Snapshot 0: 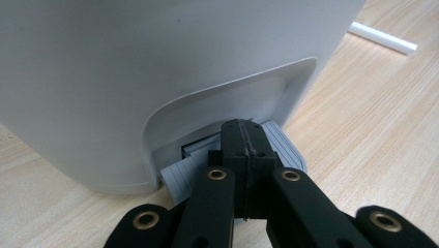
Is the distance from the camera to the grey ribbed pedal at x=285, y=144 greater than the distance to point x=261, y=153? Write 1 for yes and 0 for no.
1
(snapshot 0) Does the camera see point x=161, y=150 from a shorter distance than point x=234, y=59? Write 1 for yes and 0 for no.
0
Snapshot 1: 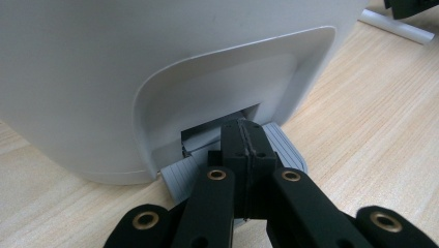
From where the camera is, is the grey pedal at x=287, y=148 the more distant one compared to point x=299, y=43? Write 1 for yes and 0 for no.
1
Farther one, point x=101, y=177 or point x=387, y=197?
Farther: point x=387, y=197
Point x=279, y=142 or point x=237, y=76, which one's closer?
Point x=237, y=76 sits closer.
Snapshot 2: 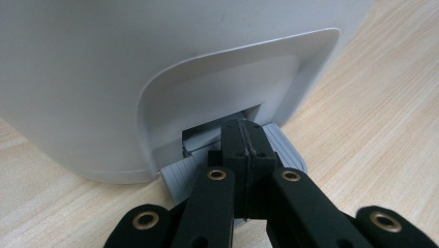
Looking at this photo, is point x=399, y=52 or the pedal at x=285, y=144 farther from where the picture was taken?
Point x=399, y=52, by depth.
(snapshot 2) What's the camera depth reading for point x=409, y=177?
It's roughly 0.131 meters from the lens.
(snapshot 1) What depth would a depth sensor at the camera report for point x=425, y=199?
Maybe 0.121 meters.
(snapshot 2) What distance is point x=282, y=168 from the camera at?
0.072 meters or so.
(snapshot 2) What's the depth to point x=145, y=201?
Roughly 0.107 meters from the viewpoint.
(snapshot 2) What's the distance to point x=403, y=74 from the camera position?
Roughly 0.193 meters from the viewpoint.
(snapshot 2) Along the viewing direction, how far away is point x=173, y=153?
About 0.090 meters from the camera.
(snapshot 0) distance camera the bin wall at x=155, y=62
The camera is 0.051 meters from the bin wall at x=155, y=62.
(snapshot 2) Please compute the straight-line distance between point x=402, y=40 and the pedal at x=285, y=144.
Close to 0.224 meters.
